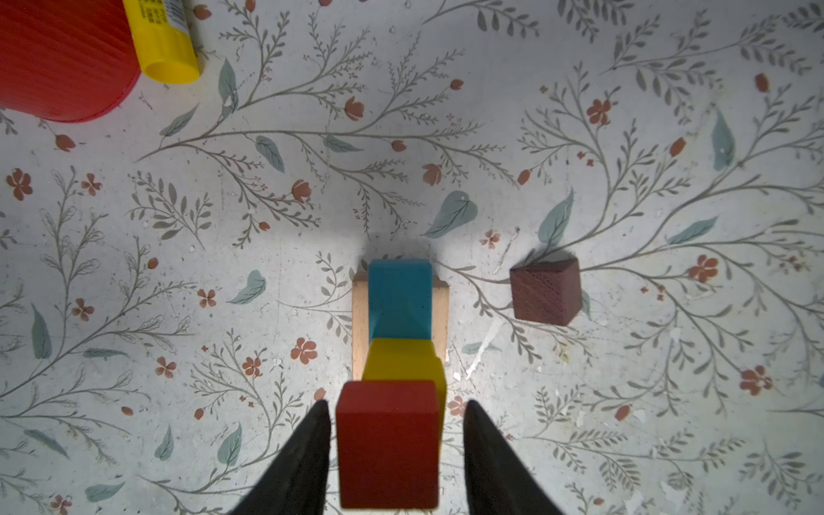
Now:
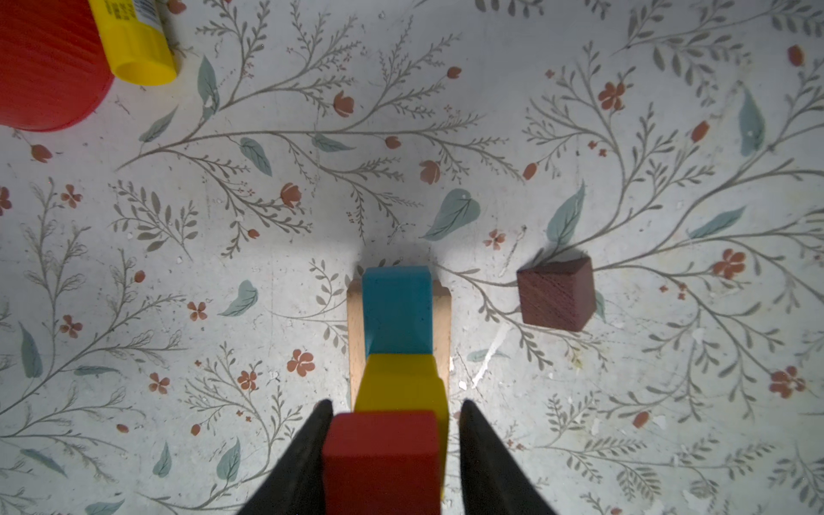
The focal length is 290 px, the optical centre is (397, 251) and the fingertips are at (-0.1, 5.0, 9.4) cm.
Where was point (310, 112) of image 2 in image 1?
[323, 115]
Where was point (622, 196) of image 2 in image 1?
[607, 203]
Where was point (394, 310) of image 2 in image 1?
[396, 297]
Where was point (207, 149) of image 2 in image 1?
[224, 145]
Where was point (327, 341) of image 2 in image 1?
[330, 331]
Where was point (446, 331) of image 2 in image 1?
[443, 321]
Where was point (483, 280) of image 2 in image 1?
[478, 277]
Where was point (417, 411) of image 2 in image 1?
[419, 380]
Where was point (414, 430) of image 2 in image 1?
[416, 395]
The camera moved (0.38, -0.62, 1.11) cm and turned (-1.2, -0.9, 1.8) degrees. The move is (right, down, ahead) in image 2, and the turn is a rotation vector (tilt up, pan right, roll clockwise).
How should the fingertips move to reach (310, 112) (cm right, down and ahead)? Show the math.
Match in image 1: (323, 115)
Lens distortion: small
With the camera's turn undone = (323, 115) rotated by (1.2, 0.9, -1.8) degrees = (323, 110)
Shift in x = 323 - 310 = 13 px
Pixels from centre = 323 - 397 = -74 px
Depth = (focal length * move right - pixels from centre * move ahead) / shift = (290 * 0.38 - (-74) * 1.11) / 13 = (110.2 - (-82.14)) / 13 = 192.34 / 13 = 14.8 cm
Right of the camera ~ -4.4 cm
Down from the camera ~ -6.7 cm
Offset = (right, down, depth) - fingertips = (-4.4, -6.7, 14.8) - (-0.1, 5.0, 9.4) = (-4.3, -11.7, 5.4) cm
Is that point where the fingertips would close? no
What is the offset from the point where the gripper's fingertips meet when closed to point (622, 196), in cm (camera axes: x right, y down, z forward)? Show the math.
Match in image 1: (607, 203)
Lens distortion: small
With the camera's turn undone = (607, 203) rotated by (1.2, 0.9, -1.8) degrees = (613, 189)
Shift in x = 613 - 622 = -9 px, too small to triangulate
Depth ~ 15.2 cm
Right of the camera ~ 11.9 cm
Down from the camera ~ -2.7 cm
Offset = (right, down, depth) - fingertips = (11.9, -2.7, 15.2) - (-0.1, 5.0, 9.4) = (12.0, -7.7, 5.8) cm
Is that point where the fingertips would close? no
